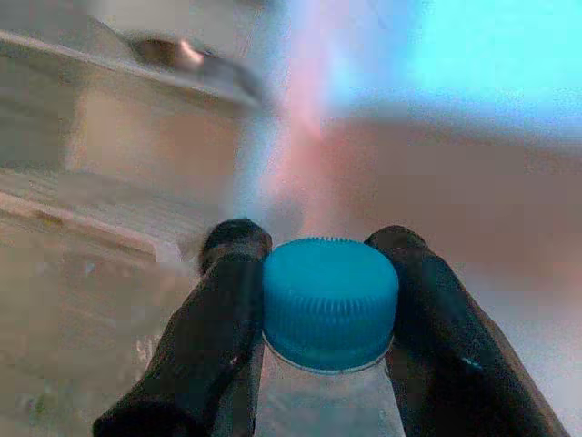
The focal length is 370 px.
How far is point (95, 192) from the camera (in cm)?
33.3
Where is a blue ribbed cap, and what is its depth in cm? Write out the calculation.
Pixel: (330, 289)
Endpoints: (265, 304), (396, 304)
Size in pixels = 396 - 265 = 131 px
Actual size ≈ 2.5 cm
Depth = focal length * actual size / size in pixels = 370 * 2.5 / 131 = 7.1 cm
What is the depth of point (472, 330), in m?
0.061
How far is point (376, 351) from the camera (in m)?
0.072
